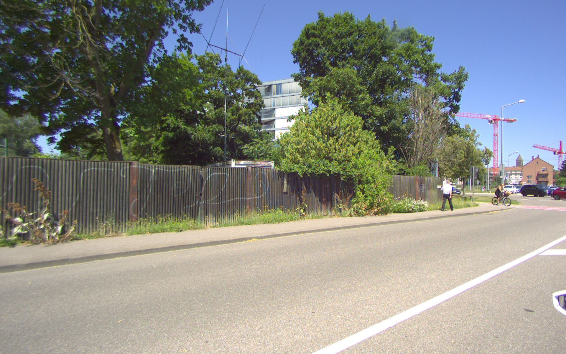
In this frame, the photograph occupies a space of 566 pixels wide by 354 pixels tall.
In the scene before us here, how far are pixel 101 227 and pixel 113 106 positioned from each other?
900 centimetres

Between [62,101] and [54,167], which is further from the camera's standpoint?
[62,101]

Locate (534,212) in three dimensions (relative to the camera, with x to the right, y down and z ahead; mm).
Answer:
(13636, 1772, 15892)

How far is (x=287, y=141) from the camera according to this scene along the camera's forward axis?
17333 mm

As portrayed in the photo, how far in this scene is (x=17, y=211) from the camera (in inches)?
283

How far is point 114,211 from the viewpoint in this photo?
8.48 meters

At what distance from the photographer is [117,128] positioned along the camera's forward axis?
16.7 metres

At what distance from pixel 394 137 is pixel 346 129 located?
9.13 m

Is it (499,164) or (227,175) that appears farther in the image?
(499,164)

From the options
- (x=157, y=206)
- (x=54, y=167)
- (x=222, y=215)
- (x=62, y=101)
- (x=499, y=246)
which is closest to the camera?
(x=499, y=246)

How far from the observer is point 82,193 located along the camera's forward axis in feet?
26.2

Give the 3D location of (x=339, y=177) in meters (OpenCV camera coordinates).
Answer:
(2.65, -0.06, 14.13)

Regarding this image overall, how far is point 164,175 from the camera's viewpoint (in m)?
9.22

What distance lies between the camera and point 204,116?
30165 millimetres

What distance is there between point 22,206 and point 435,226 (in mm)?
12243

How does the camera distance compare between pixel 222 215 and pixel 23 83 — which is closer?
pixel 222 215

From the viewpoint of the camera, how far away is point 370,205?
13.5 m

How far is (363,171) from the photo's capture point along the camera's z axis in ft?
49.9

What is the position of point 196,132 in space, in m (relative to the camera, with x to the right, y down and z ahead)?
(-8.16, -4.18, 26.76)

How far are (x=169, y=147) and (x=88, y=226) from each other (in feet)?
76.9

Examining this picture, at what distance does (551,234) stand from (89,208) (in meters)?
13.6

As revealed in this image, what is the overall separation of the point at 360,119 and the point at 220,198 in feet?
47.3

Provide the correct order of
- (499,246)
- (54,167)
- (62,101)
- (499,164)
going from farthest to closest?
(499,164) > (62,101) > (54,167) > (499,246)
